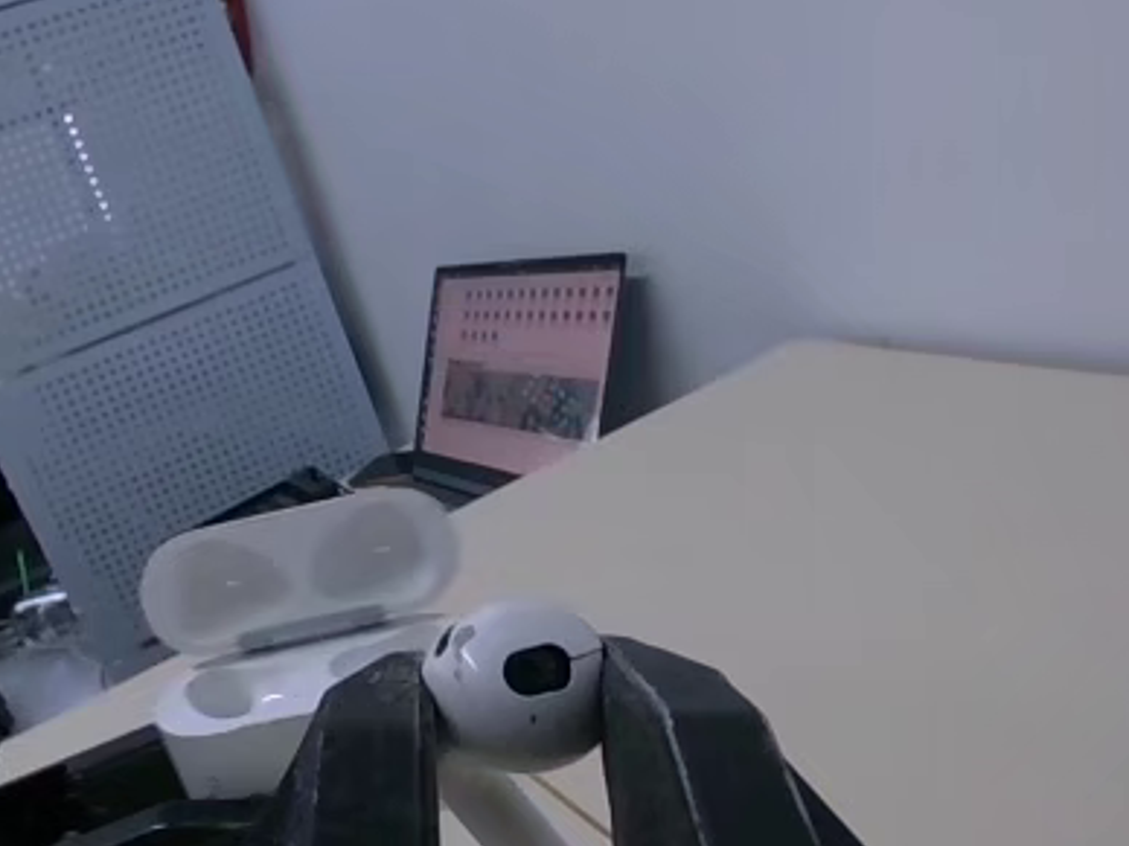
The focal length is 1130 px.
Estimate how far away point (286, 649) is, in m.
0.171
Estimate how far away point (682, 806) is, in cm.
7.3
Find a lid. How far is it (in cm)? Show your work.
Location: (344, 565)
Opposite edges: (143, 609), (456, 538)
Span in pixels = √((456 - 143)² + (609 - 538)²) = 321 px
Physical span ≈ 4.7 cm
Distance = focal length × physical span / span in pixels = 1130 × 4.7 / 321 = 16.5 cm
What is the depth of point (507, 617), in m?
0.104
